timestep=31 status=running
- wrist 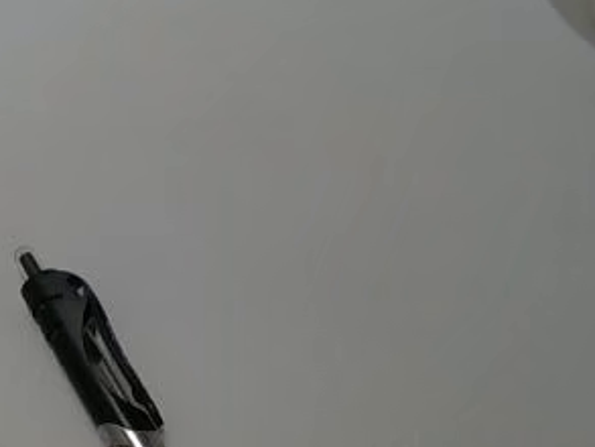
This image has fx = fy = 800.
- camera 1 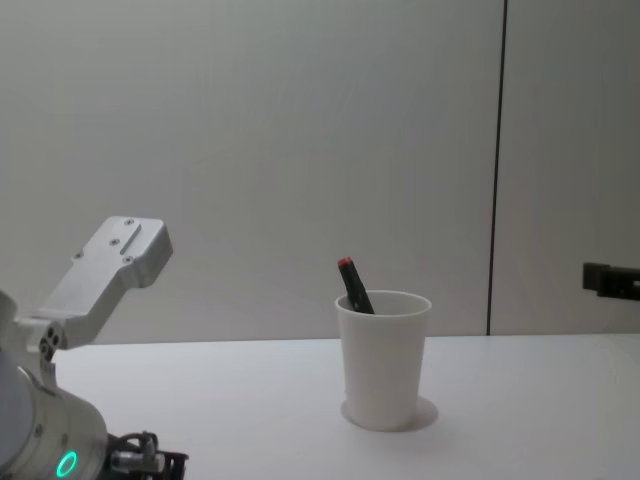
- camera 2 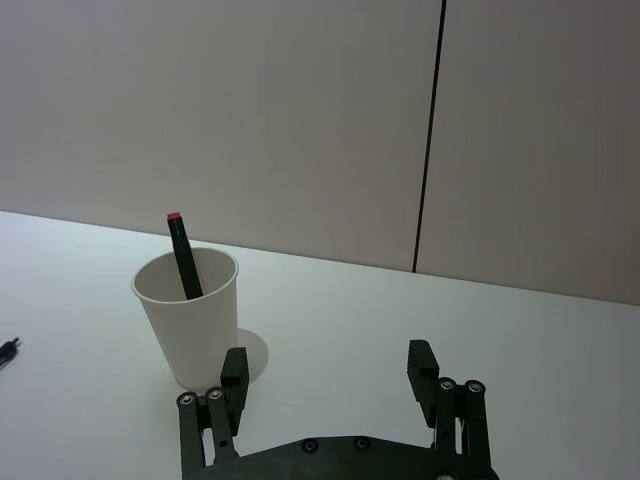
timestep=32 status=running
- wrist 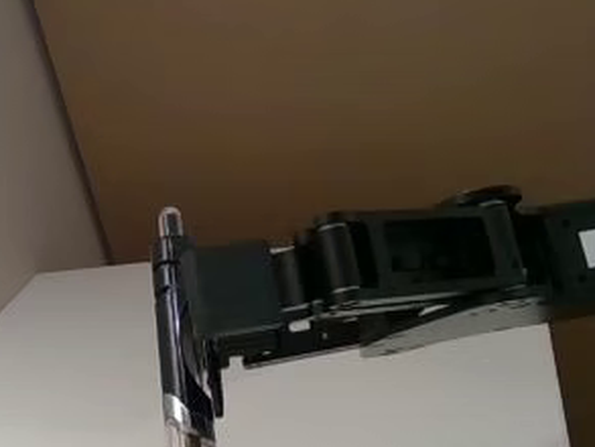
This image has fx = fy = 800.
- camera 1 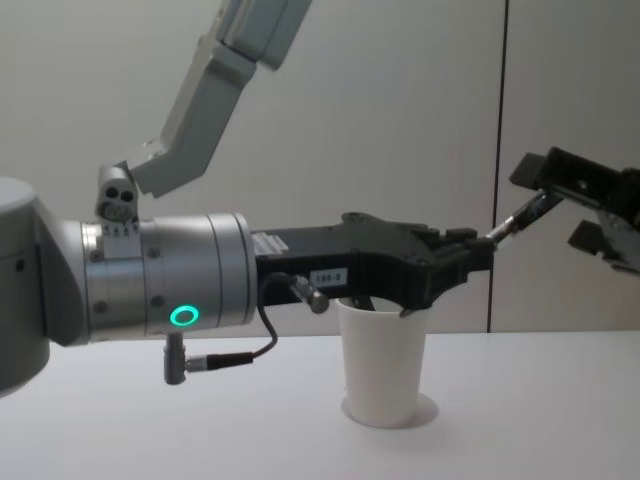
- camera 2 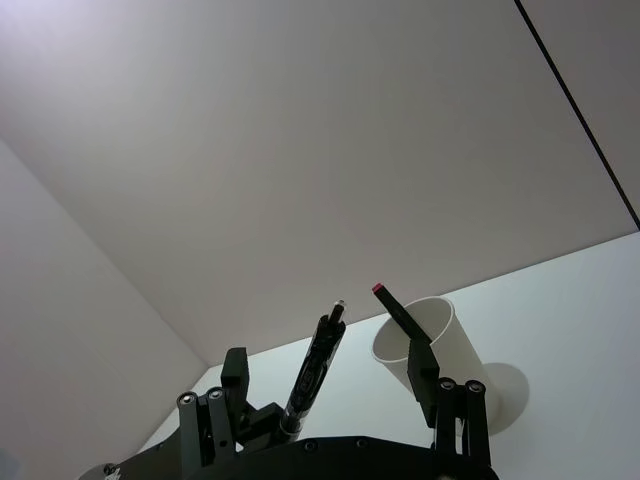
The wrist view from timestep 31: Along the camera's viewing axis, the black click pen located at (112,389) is 0.18 m out.
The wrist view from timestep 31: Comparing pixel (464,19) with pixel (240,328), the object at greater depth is pixel (464,19).
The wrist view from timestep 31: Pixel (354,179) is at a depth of 0.21 m.
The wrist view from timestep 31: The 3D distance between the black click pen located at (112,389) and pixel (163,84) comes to 0.09 m.
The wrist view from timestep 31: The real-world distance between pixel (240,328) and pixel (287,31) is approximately 0.09 m.
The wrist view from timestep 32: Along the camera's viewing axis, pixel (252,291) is 0.16 m out.
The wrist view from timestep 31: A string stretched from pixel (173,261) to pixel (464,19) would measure 0.11 m.
